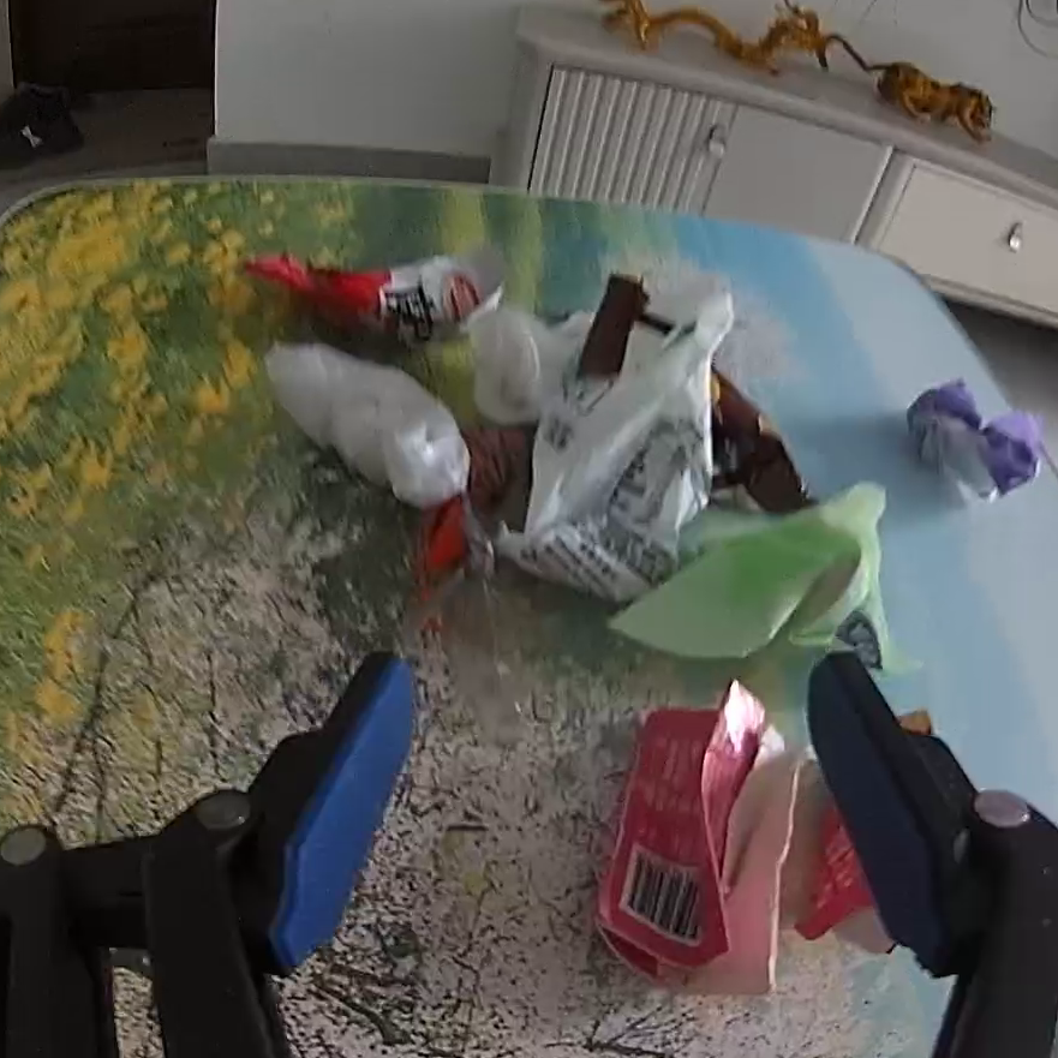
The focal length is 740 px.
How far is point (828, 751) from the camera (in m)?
0.103
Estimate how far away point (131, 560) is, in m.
0.191
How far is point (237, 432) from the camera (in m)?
0.237
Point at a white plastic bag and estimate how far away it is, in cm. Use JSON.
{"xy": [306, 382], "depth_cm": 22.4}
